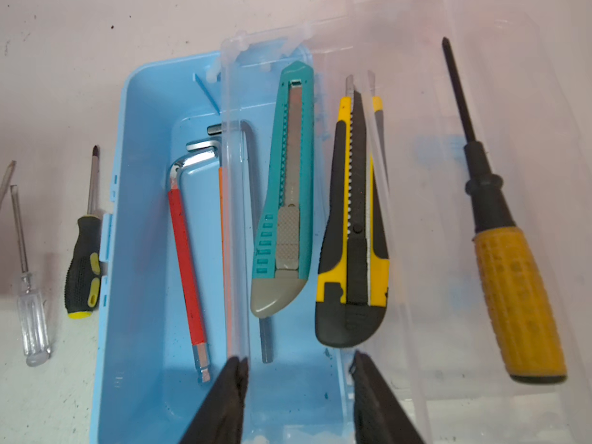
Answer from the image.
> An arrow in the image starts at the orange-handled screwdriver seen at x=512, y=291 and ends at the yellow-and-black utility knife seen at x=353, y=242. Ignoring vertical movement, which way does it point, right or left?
Left
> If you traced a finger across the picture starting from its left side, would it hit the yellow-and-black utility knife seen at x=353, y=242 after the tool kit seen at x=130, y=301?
Yes
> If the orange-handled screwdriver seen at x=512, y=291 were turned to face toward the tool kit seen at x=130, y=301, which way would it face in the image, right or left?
Left
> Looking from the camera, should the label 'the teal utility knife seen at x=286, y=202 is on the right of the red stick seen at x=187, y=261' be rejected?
No
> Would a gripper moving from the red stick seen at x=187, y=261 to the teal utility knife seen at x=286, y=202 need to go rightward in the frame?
Yes
